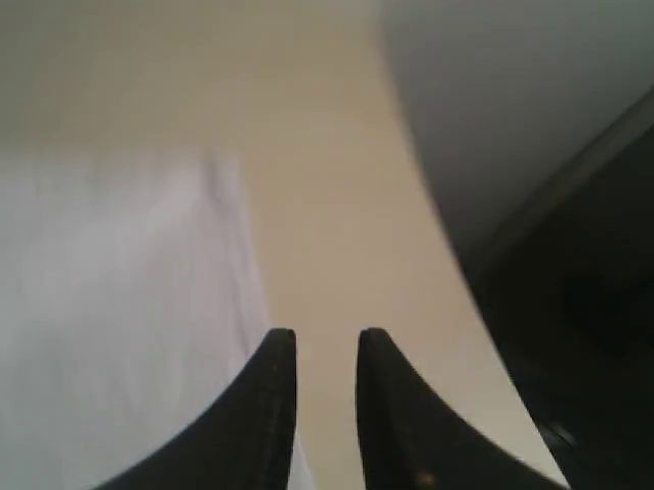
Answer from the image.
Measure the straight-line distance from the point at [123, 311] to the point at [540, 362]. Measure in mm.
1213
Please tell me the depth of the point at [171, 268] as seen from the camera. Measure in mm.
372
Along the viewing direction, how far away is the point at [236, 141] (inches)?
18.7
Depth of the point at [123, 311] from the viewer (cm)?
34.1
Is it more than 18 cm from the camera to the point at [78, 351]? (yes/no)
yes
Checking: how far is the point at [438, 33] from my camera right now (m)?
0.644
